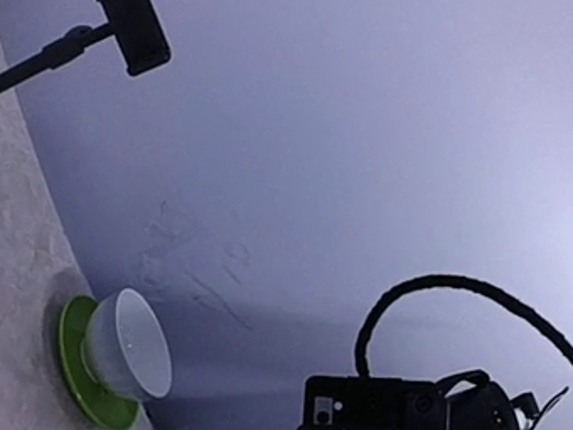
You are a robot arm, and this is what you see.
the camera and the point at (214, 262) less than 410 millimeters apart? No
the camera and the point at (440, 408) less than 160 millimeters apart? No
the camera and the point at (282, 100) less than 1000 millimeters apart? Yes
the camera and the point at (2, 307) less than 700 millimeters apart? Yes
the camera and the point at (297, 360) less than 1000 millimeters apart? Yes
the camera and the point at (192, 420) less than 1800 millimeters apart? Yes
